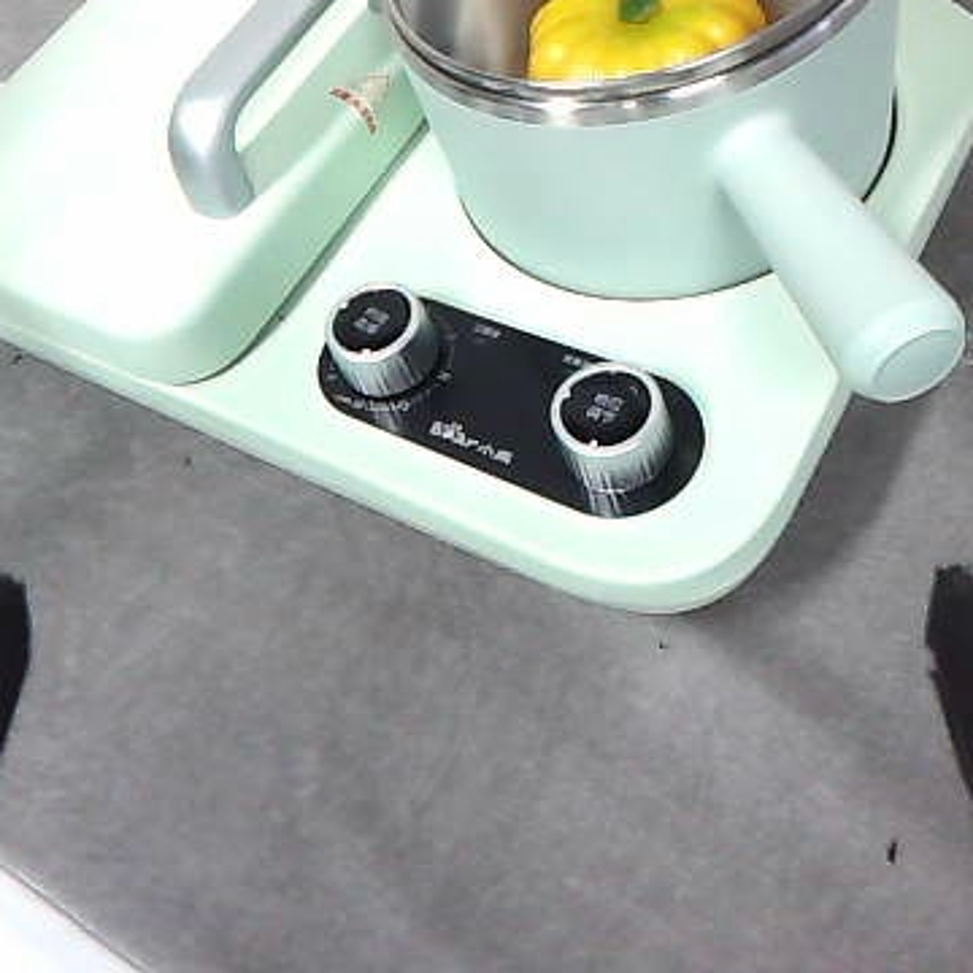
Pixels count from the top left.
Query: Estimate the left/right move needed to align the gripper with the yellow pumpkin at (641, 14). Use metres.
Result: right: 0.053
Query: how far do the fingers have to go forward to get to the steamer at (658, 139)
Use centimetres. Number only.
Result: 22.1
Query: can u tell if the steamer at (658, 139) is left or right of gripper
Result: right
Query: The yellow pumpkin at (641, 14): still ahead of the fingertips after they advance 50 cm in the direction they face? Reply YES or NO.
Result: NO
